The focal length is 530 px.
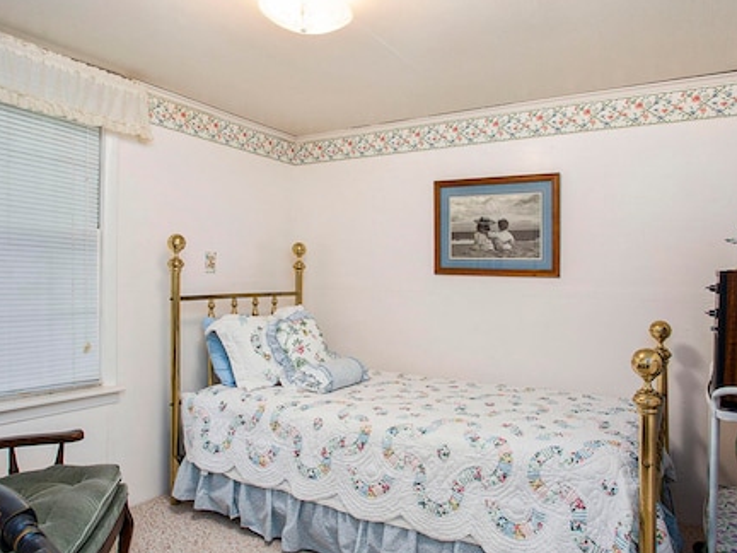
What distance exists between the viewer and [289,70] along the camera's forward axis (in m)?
2.77

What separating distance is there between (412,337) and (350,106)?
1576mm

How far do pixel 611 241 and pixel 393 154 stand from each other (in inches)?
60.5

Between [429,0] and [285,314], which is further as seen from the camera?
[285,314]

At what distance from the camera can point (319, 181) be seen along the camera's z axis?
4.06m

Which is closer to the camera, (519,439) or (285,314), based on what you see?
(519,439)

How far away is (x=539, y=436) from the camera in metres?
2.15

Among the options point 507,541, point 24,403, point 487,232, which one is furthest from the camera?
point 487,232

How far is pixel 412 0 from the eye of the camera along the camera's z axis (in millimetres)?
2058

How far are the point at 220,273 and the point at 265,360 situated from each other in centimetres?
78

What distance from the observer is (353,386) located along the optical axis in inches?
122

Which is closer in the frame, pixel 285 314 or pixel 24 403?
pixel 24 403

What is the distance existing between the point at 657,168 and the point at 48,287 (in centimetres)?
324

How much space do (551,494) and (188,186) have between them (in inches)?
102

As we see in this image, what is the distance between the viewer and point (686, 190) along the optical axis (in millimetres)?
2923

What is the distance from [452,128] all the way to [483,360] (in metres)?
1.53

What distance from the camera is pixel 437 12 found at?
2159mm

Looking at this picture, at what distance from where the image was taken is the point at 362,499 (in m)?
2.30

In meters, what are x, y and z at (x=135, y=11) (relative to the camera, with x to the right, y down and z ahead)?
(-0.94, -1.07, 2.12)

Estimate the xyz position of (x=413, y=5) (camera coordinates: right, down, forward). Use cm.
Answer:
(17, -105, 210)

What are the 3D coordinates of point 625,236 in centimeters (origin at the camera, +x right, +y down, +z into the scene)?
(143, -22, 305)

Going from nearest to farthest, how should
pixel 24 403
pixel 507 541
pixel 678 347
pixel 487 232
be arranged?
pixel 507 541 < pixel 24 403 < pixel 678 347 < pixel 487 232

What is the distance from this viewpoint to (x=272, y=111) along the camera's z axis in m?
3.48
